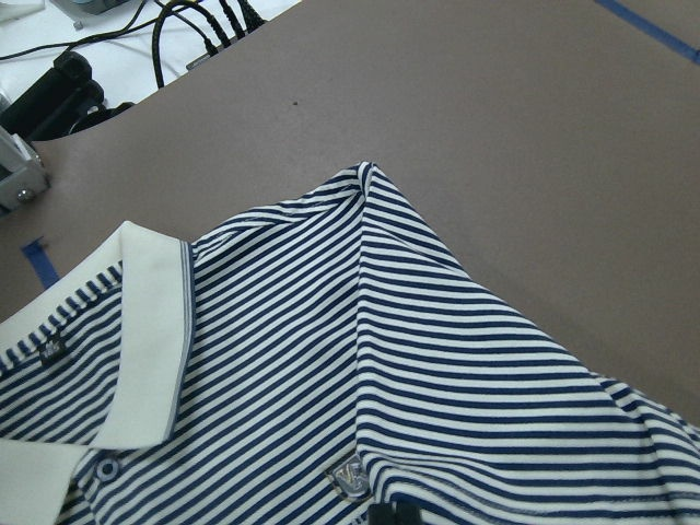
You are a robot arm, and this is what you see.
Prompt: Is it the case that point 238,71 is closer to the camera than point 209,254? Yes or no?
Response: No

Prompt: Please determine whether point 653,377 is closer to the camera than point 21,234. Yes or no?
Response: Yes

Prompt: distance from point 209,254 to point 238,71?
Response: About 14.6 cm

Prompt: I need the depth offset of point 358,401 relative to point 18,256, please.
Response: About -8.0 cm

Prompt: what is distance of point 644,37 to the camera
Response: About 33.4 cm

